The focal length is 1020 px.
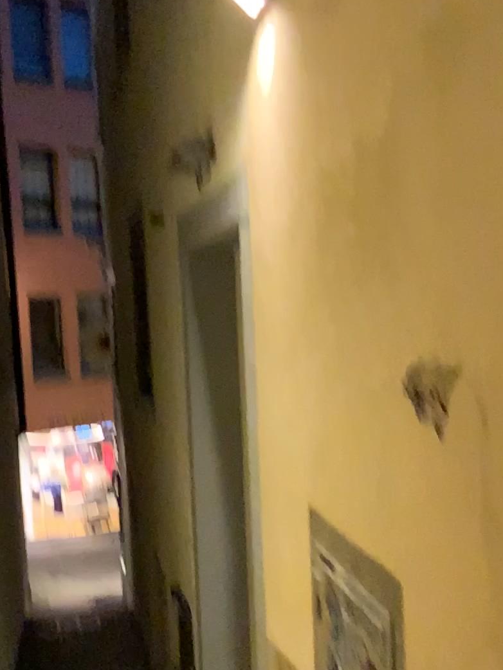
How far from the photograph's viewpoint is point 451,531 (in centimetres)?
177

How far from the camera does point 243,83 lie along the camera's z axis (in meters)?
3.96

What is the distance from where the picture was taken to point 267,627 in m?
3.57

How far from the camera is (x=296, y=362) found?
3.04 meters

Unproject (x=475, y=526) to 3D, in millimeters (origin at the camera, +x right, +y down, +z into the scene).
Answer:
(363, 312, 1669)

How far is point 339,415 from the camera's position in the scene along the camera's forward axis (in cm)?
246

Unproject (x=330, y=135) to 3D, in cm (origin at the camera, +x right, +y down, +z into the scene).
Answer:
(19, -48, 254)

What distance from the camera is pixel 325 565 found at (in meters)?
2.60

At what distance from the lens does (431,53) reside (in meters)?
1.81

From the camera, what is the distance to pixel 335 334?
8.23 feet

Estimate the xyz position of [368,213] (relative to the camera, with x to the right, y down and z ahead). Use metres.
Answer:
(0.25, -0.26, 2.24)

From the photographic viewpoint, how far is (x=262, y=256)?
11.4 feet
